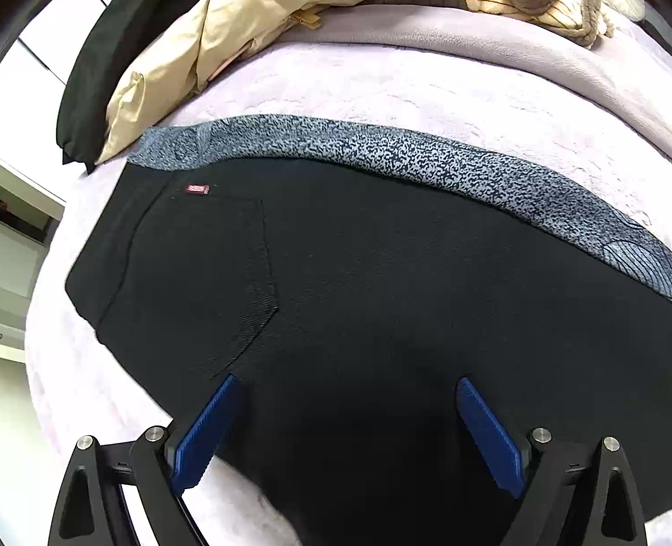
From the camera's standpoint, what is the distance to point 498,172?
0.378 ft

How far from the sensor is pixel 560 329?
90 mm

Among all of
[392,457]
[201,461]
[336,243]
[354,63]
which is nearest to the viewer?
[201,461]

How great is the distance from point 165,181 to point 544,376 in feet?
0.845

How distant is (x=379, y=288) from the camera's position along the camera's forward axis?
11.3cm

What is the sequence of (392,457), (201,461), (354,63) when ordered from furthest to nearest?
1. (354,63)
2. (392,457)
3. (201,461)

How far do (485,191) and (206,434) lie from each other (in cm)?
15.2

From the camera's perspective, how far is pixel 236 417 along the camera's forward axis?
0.354 ft

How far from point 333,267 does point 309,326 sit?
2.7 cm

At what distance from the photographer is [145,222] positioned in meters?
0.163

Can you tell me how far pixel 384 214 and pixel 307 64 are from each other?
0.561 ft

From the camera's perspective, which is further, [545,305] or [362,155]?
[362,155]

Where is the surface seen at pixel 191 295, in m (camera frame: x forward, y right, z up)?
(0.134, -0.076, -0.010)

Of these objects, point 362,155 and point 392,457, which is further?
point 362,155

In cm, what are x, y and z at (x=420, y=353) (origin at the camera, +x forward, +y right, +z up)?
(10.2, 3.3, -3.1)

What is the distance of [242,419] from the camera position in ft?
0.352

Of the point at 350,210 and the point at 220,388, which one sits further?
the point at 350,210

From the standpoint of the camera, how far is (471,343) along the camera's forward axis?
0.098 m

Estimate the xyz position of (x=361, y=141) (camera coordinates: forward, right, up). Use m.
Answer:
(0.137, 0.013, 0.070)

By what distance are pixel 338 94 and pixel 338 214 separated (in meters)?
0.102

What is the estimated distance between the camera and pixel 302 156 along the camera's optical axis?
0.484ft

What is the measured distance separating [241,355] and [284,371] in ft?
0.072

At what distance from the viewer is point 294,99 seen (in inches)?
6.78
